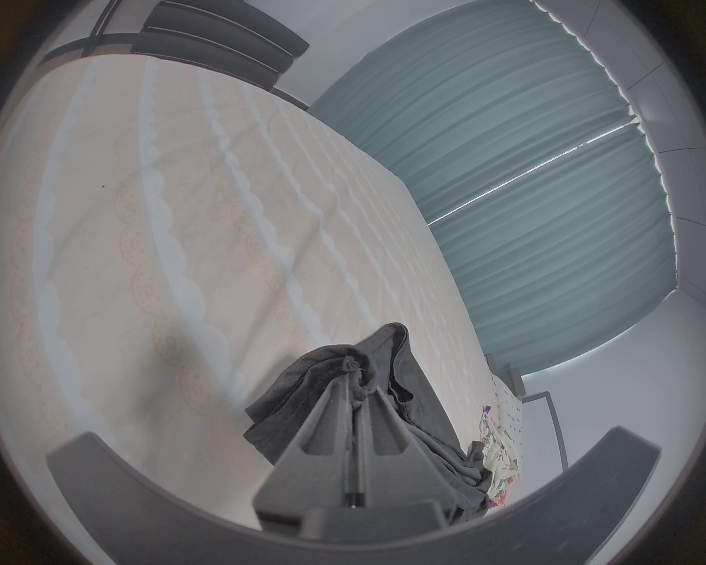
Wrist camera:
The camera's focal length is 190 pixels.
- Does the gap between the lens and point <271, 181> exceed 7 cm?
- Yes.
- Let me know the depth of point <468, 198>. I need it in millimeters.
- It's about 1208 mm away.
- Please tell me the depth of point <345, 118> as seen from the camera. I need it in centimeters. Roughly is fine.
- Roughly 145 cm from the viewpoint.
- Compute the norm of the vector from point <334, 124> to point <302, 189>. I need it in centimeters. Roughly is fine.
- Estimated: 193 cm.
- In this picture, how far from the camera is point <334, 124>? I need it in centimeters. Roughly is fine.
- The camera is 152 cm from point <334, 124>.
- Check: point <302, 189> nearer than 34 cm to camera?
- Yes.
